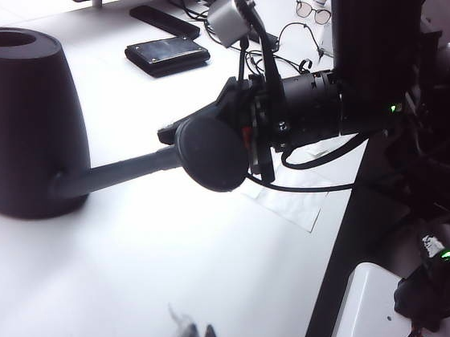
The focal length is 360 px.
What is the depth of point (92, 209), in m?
0.441
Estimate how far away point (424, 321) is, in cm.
44.1
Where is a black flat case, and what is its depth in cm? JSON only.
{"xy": [167, 55], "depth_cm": 72.7}
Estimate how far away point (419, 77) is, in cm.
26.7
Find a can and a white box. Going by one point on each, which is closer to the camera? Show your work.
Can: at (19, 120), depth ≈ 33.9 cm
White box: at (372, 321), depth ≈ 43.7 cm
Compare the depths: 33.9 < 43.7
Closer: can
